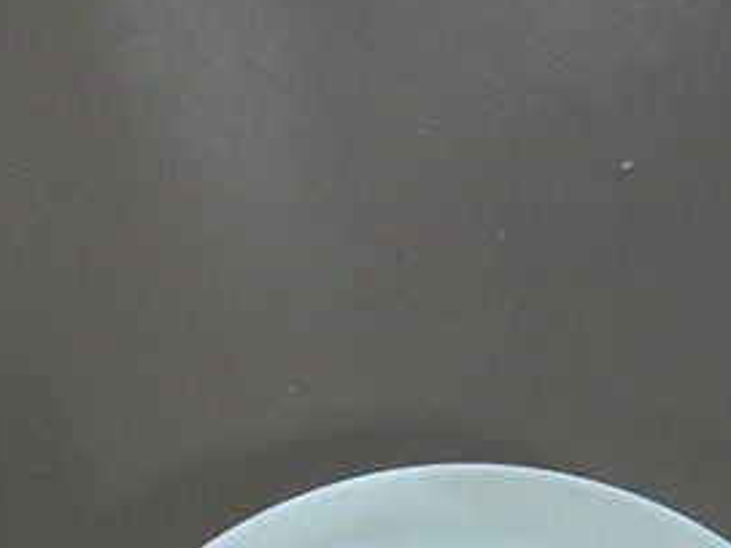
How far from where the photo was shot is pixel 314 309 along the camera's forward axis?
25.2cm

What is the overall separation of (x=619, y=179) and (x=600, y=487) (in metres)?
0.065

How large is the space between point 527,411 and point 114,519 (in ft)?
0.276

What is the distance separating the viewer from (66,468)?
239 mm

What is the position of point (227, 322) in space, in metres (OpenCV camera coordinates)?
(-0.027, 0.010, 0.249)

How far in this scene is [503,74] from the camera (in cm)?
26.8

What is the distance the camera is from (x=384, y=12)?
27.0 cm

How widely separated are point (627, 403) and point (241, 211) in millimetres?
86

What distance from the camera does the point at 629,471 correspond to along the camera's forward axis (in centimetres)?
24.9

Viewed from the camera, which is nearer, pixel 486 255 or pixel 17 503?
pixel 17 503

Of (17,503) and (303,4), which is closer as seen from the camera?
(17,503)

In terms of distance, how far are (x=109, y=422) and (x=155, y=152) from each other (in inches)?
2.20

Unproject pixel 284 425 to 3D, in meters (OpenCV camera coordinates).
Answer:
(-0.016, 0.030, 0.246)

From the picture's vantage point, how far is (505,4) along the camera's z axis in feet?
0.896

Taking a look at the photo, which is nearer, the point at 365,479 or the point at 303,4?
the point at 365,479

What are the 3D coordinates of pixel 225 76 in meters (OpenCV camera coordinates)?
(-0.029, -0.040, 0.262)

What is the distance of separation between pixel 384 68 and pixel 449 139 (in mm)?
20

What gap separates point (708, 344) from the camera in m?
0.257

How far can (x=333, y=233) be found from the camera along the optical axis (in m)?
0.256

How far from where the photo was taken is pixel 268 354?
24.8cm
